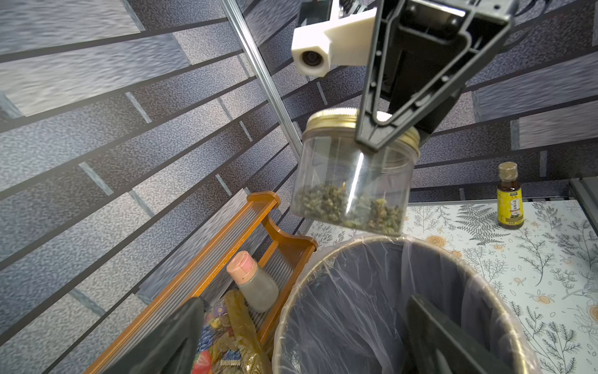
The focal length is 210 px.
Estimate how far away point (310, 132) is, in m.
0.14
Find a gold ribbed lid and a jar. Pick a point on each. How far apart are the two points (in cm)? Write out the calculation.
Gold ribbed lid: pixel (335, 117), depth ≈ 12.7 cm
Jar: pixel (352, 182), depth ≈ 12.3 cm
Gap in the image plane ≈ 3.8 cm
Depth gap = 12.7 − 12.3 = 0.4 cm
Total distance = √(gap in the image plane² + depth gap²) = √(3.8² + 0.4²) = 3.8 cm
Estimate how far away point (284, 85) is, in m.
0.75
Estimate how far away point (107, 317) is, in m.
0.41
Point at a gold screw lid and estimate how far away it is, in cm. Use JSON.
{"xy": [507, 168], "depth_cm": 43.2}
